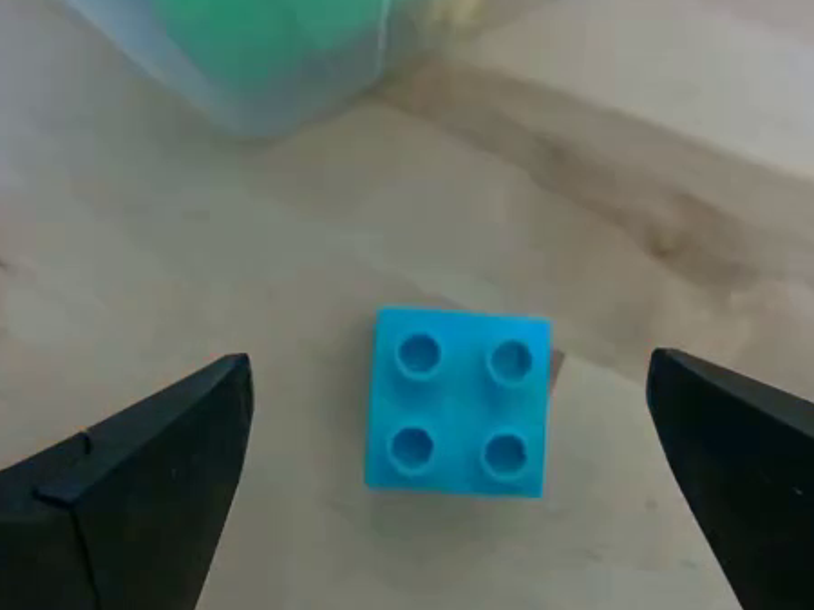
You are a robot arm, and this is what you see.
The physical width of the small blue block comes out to 1.2 inches.
